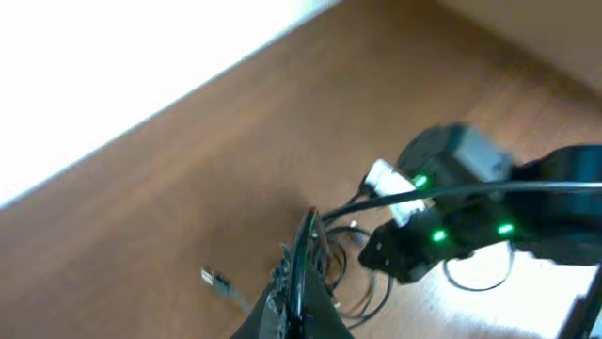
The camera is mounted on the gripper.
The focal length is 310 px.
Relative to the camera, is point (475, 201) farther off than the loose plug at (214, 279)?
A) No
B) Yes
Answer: A) No
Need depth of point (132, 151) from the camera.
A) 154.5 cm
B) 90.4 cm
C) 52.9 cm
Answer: C) 52.9 cm
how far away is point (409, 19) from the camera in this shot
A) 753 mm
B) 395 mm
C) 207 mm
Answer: A) 753 mm
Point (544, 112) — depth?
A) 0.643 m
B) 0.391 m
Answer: A) 0.643 m
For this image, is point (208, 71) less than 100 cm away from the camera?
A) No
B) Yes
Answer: B) Yes
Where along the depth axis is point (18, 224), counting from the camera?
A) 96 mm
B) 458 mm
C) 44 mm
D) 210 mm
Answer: B) 458 mm
